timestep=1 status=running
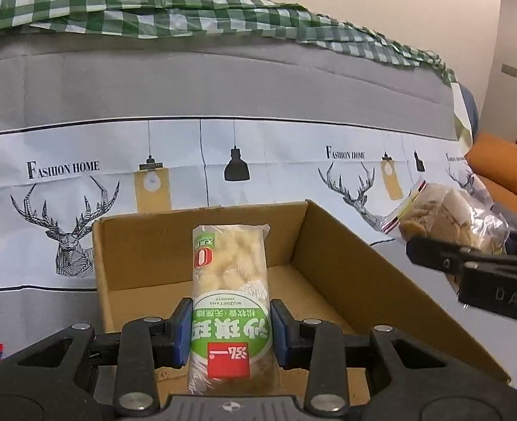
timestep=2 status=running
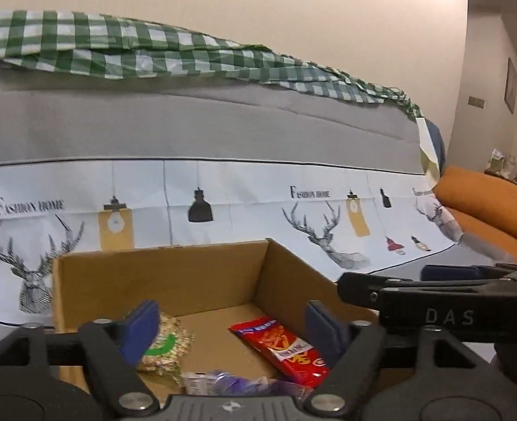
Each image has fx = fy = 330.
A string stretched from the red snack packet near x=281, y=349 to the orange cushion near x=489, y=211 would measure 113.7 cm.
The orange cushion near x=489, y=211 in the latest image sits 105.2 cm from the camera.
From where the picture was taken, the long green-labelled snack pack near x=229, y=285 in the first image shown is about 14.4 cm away.
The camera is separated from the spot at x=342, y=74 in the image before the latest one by 74.3 cm.
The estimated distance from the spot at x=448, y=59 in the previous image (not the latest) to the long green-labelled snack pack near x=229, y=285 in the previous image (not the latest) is 155.3 cm.
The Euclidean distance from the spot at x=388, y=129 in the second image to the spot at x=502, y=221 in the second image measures 59.9 cm.
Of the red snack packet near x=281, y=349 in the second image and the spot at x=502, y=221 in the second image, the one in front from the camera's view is the red snack packet near x=281, y=349 in the second image.
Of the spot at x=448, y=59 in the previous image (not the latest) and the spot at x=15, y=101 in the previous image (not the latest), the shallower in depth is the spot at x=15, y=101 in the previous image (not the latest).
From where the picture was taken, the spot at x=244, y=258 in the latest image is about 42.2 cm away.
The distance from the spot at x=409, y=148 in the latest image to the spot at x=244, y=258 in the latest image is 99.1 cm.
